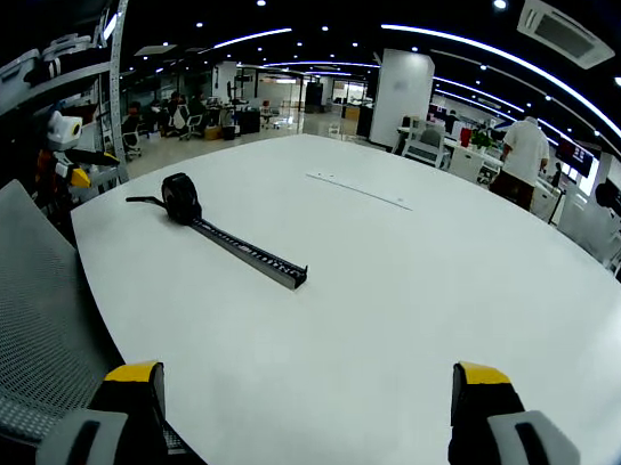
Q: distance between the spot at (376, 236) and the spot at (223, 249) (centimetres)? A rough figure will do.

approx. 27 centimetres

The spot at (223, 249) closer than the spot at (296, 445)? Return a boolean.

false

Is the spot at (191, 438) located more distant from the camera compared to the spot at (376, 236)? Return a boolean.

false

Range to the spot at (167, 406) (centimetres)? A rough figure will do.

approx. 15 centimetres

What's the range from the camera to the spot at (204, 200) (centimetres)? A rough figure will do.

approx. 50 centimetres

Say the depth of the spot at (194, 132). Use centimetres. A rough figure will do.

approx. 460 centimetres

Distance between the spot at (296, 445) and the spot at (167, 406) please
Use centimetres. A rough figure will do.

approx. 12 centimetres

